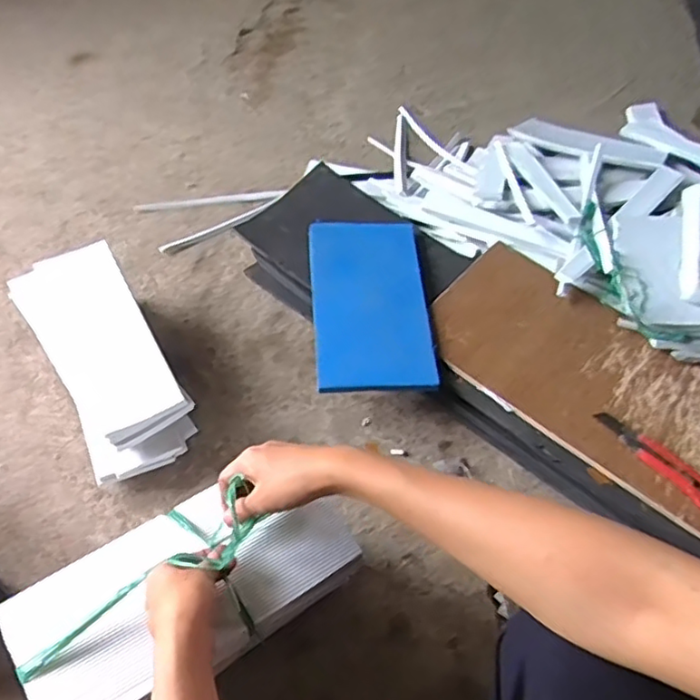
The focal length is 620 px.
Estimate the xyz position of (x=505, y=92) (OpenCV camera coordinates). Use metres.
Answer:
(0.315, -0.523, 1.372)

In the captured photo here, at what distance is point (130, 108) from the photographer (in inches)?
47.70

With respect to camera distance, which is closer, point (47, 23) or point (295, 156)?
point (295, 156)

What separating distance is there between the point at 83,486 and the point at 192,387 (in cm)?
20.4

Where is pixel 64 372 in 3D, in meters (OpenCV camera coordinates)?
(-0.380, 0.030, 0.797)

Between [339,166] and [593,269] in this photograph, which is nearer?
[593,269]

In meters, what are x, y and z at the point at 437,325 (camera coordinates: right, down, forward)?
(0.115, -0.029, 0.854)

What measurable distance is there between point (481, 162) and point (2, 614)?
94.6cm

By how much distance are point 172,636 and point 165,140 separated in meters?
1.018

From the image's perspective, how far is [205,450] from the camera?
78.6 cm

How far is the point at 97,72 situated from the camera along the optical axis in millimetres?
1261

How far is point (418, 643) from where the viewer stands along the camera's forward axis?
673 millimetres

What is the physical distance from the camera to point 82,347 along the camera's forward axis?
2.572 feet

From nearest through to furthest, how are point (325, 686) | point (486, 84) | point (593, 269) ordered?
1. point (325, 686)
2. point (593, 269)
3. point (486, 84)

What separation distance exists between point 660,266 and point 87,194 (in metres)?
0.883

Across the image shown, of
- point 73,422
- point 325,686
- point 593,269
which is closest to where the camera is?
point 325,686

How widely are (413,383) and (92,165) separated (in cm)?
72.5

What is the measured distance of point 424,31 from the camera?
146.1 centimetres

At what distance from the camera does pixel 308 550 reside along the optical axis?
1.714 ft

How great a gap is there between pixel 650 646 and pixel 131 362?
63.0 centimetres

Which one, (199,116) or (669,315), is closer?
(669,315)

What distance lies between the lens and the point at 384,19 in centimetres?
148.7

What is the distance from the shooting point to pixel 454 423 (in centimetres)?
85.0
